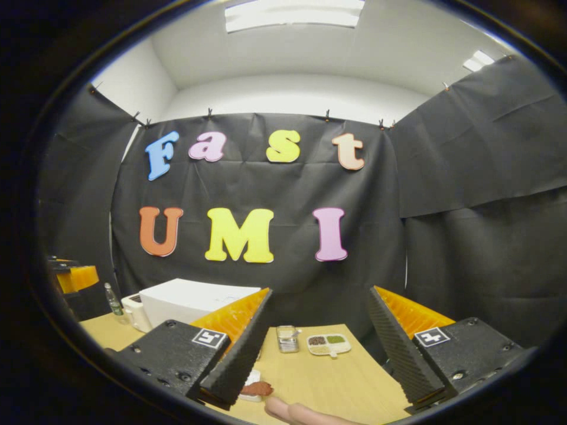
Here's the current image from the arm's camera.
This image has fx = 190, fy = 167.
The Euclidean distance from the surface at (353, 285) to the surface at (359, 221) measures 0.39 metres.
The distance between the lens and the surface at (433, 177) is 0.69 metres.
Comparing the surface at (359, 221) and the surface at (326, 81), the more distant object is the surface at (326, 81).
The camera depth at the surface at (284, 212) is 0.98 metres.
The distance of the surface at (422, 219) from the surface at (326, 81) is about 1.79 metres.
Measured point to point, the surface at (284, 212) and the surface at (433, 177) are 0.80 metres apart.
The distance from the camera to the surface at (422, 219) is 0.75 metres.
